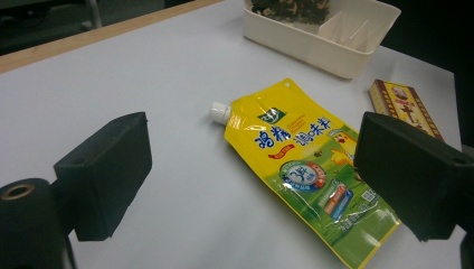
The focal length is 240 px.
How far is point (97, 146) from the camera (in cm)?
6.9
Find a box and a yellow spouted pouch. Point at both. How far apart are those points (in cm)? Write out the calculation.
Box: at (334, 45), depth ≈ 36.2 cm
Yellow spouted pouch: at (293, 142), depth ≈ 26.3 cm
Offset in the image plane ≈ 16.6 cm
Depth offset = 36.2 - 26.3 = 9.9 cm
Straight-line distance = sqrt(offset in the image plane^2 + depth offset^2) = sqrt(16.6^2 + 9.9^2) = 19.3 cm
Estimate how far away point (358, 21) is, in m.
0.438
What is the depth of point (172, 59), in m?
0.358
